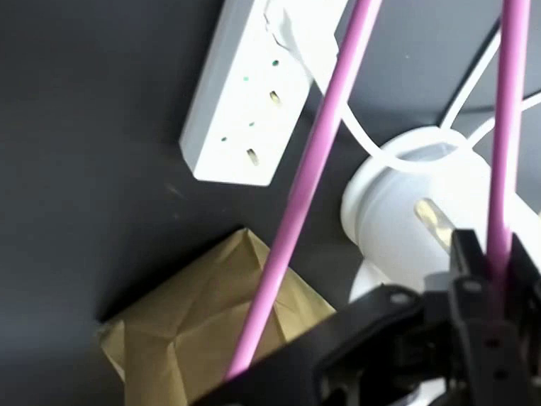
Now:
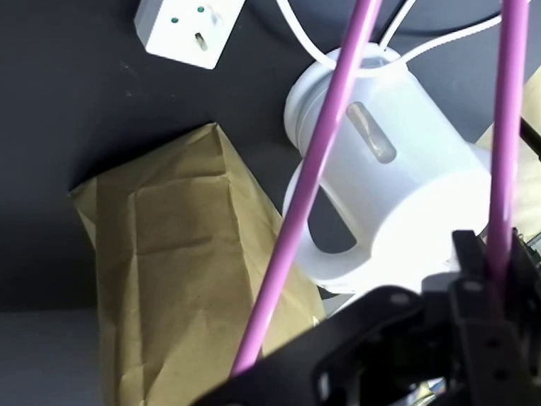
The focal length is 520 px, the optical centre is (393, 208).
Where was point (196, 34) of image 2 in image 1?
[248, 150]
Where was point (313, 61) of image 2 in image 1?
[367, 155]
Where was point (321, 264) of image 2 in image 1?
hidden
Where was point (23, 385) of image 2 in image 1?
out of view
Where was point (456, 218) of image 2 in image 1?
out of view
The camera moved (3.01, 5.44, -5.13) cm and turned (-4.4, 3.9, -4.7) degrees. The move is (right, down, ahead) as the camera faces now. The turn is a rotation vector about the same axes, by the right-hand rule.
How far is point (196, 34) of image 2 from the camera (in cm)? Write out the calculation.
In image 1: (248, 150)
Lens distortion: small
Corrected for the turn = (248, 150) rotated by (4.4, -3.9, 4.7) degrees = (214, 94)
Disparity in y = 94 - 34 = 60 px
Pixels from centre = 94 - 208 = -114 px
Depth = (focal length × move down - pixels from centre × move ahead) / disparity = (520 × 5.44 - (-114) × (-5.13)) / 60 = (2828.8 - 584.82) / 60 = 2243.98 / 60 = 37.4 cm
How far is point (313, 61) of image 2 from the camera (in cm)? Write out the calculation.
In image 1: (367, 155)
Lens distortion: small
Corrected for the turn = (367, 155) rotated by (4.4, -3.9, 4.7) degrees = (337, 110)
Disparity in y = 110 - 61 = 49 px
Pixels from centre = 110 - 208 = -98 px
Depth = (focal length × move down - pixels from centre × move ahead) / disparity = (520 × 5.44 - (-98) × (-5.13)) / 49 = (2828.8 - 502.74) / 49 = 2326.06 / 49 = 47.5 cm
